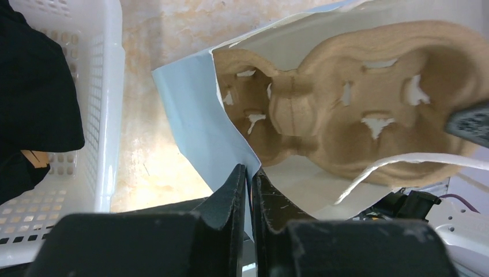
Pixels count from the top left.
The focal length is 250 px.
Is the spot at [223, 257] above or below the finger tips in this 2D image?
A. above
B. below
B
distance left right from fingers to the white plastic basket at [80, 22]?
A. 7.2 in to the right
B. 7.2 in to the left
B
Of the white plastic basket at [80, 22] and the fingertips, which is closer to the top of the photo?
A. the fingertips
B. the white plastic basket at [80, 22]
B
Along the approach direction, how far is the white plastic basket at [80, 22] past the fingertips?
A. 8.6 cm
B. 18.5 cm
B
